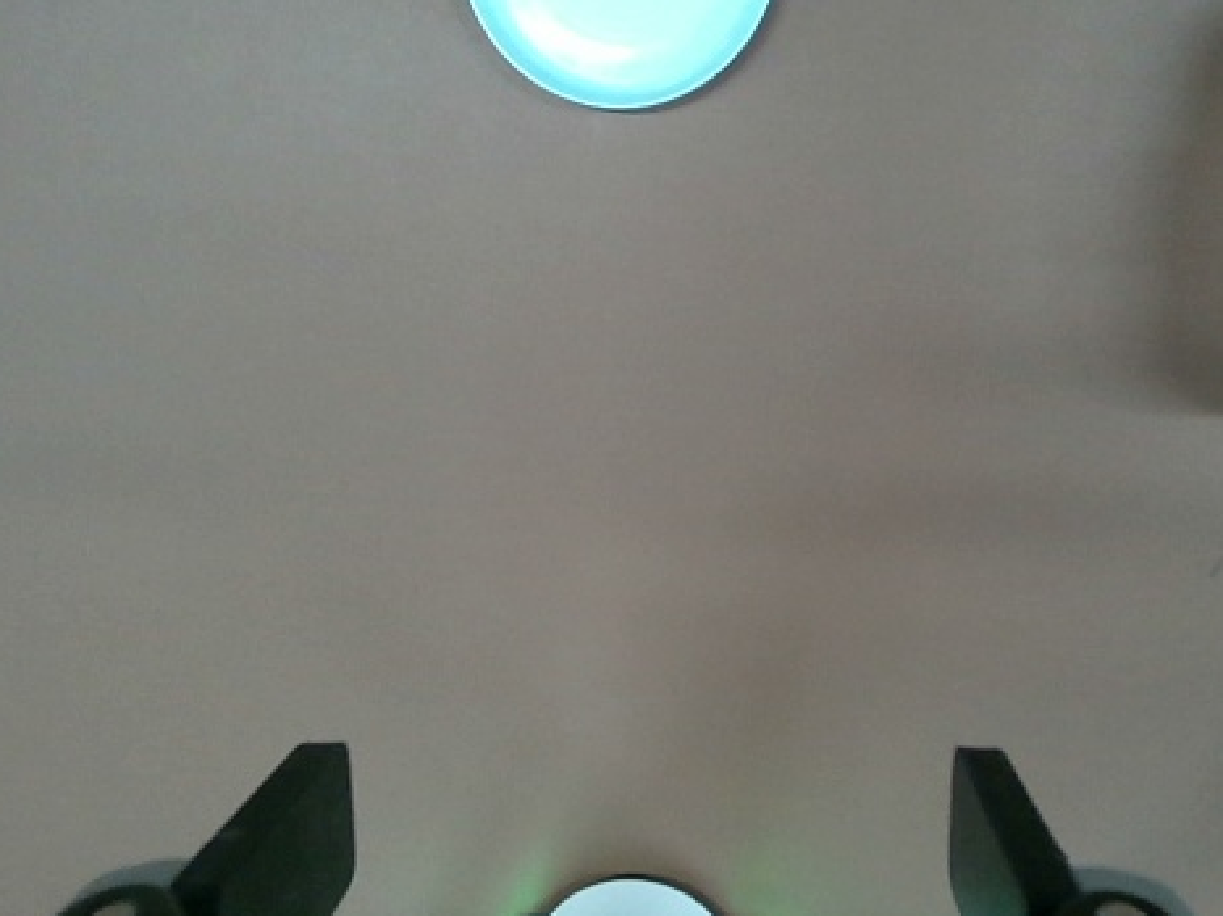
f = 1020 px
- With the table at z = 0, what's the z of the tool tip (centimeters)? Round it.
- The drop is 50 centimeters.
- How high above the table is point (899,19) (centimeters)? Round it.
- It's 0 centimeters up.
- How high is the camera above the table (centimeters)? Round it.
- The camera is at 64 centimeters.
